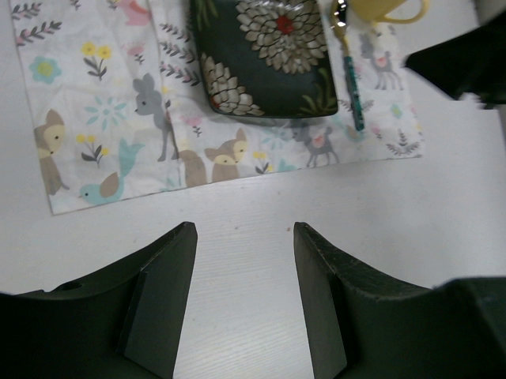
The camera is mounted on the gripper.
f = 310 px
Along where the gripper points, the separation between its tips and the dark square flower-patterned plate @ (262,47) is 32.1 cm.
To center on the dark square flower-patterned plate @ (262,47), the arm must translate right.
